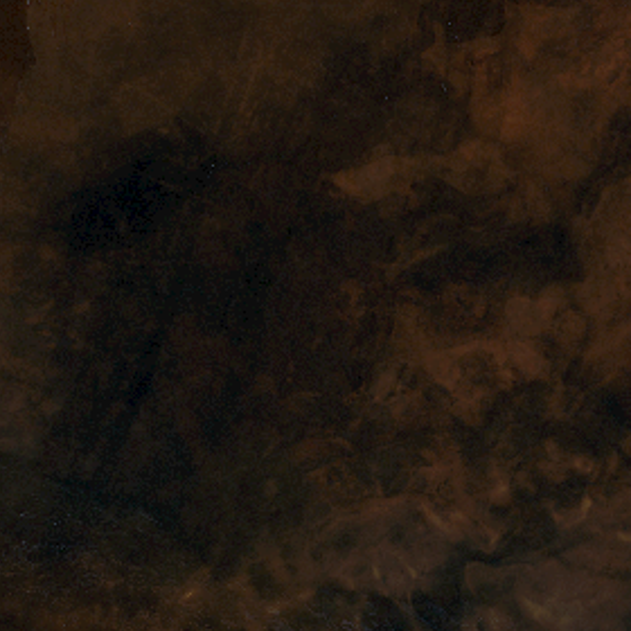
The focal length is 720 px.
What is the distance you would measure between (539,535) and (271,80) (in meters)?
4.28

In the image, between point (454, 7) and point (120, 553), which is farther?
point (120, 553)

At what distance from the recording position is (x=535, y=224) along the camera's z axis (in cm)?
500

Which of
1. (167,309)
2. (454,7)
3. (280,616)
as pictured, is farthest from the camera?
(167,309)

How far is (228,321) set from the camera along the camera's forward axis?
5.53 meters

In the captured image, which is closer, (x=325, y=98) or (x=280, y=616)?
(x=280, y=616)

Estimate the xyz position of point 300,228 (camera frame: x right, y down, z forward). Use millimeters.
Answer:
(-71, -601, 5218)

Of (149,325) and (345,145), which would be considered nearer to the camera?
(345,145)

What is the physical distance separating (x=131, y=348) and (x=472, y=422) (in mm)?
2724

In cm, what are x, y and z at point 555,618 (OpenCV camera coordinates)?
(213, 268, 600)

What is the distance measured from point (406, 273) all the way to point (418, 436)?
132 cm

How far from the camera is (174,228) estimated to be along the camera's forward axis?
5601mm

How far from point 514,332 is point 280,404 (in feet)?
6.00

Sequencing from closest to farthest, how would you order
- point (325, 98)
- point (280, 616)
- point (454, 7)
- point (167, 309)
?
point (454, 7)
point (280, 616)
point (325, 98)
point (167, 309)

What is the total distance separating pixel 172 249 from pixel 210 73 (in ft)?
4.26

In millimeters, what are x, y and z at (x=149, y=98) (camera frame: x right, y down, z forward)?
(-1143, -1541, 5473)

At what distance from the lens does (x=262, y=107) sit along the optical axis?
5391mm

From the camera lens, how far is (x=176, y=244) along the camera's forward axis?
5.63 m

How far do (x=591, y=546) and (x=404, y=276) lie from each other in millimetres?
2868

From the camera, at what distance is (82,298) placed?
18.9ft

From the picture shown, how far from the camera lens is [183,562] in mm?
5209

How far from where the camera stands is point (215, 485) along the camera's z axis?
17.8ft

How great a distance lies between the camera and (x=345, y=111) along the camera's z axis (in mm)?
5201
